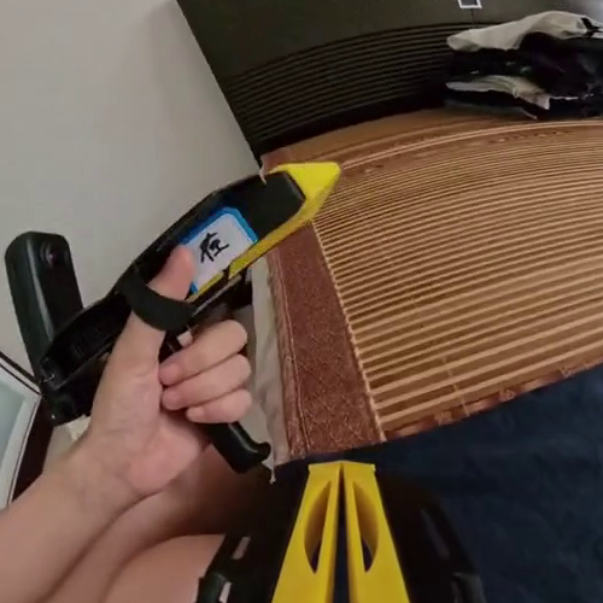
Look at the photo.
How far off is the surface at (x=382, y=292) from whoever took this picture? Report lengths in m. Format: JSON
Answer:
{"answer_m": 0.279}
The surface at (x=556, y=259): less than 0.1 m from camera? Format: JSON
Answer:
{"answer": false}
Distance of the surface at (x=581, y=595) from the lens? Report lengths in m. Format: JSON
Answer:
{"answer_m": 0.072}
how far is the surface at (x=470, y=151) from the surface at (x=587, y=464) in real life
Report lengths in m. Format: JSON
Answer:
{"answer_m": 0.493}
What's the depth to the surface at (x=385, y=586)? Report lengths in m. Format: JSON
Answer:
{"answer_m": 0.051}
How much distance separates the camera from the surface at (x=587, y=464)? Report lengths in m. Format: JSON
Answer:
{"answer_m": 0.116}
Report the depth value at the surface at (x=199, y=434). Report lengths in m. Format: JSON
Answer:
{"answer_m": 0.195}
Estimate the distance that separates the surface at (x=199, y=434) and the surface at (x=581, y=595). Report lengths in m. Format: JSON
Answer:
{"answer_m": 0.225}
